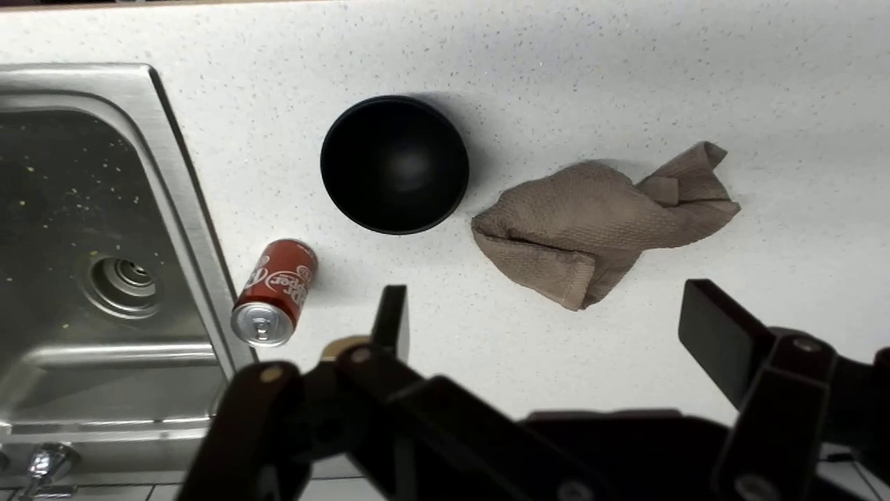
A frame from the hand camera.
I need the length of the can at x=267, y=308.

11.1 centimeters

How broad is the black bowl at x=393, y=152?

12.2 centimeters

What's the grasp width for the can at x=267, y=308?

5.5 centimeters

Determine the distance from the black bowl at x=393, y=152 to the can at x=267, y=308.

18.2 centimeters

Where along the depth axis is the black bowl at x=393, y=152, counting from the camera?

46.1 centimeters

